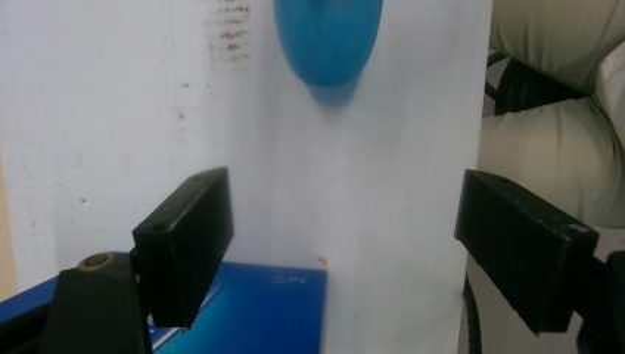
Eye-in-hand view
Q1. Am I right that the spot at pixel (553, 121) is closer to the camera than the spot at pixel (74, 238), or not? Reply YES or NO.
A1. NO

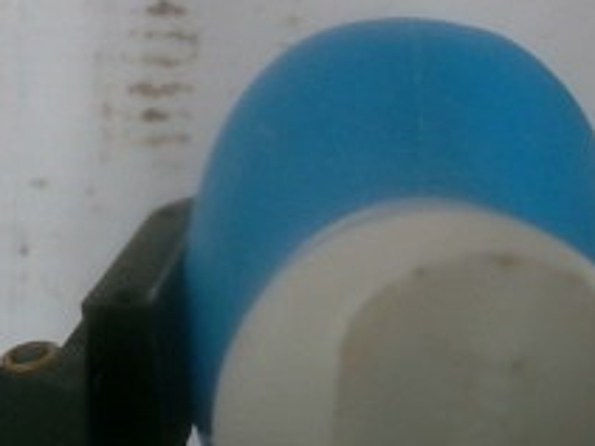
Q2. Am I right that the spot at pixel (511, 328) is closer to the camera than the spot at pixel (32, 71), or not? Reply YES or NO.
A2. YES

